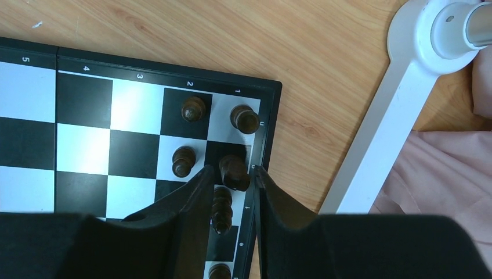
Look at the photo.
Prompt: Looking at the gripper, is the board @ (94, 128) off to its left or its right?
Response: Horizontally, the board @ (94, 128) is offset from the gripper to the left.

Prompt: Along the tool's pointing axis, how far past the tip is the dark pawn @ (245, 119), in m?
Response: For the fingertips to be even with the dark pawn @ (245, 119), the arm must advance 0.02 metres.

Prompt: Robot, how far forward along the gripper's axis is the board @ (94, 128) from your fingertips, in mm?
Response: The axial distance from the jaws to the board @ (94, 128) is 26 millimetres.

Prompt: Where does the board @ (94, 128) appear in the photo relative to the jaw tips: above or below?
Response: In the photo, the board @ (94, 128) is above the jaw tips.

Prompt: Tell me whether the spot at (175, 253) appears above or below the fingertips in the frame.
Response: In the frame, the spot at (175, 253) is below the fingertips.

